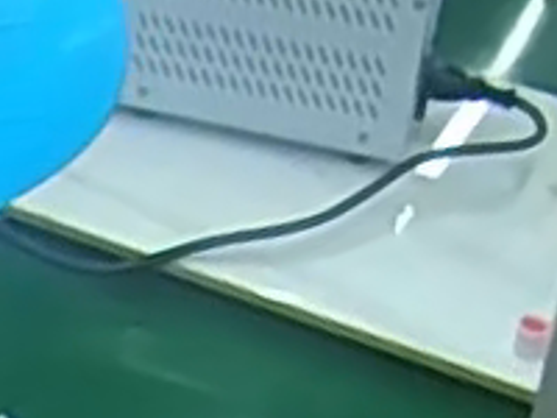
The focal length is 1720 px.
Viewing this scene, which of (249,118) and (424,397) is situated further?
(249,118)

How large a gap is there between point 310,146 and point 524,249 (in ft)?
0.434

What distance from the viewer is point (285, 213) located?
3.089ft

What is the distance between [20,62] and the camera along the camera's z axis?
0.337m

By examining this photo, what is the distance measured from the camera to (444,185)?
0.990 meters

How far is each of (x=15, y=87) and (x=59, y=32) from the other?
0.015 metres

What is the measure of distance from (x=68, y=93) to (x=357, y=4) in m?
0.596

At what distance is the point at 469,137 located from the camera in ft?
3.246

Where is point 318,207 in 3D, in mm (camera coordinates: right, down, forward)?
(22, -1, 947)

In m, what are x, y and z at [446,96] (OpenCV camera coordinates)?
(0.096, -0.065, 0.998)

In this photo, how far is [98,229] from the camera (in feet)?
2.944

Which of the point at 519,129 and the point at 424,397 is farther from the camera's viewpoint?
the point at 519,129

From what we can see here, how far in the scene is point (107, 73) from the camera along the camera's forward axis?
335 mm

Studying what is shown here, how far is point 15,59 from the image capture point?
337mm

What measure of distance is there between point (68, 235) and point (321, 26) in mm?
178

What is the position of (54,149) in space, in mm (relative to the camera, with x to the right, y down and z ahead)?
(-45, -12, 344)

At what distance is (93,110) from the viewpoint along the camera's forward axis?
0.339m

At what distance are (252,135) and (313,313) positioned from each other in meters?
0.160

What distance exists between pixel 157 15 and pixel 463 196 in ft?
0.660

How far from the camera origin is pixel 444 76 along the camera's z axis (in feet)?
3.270
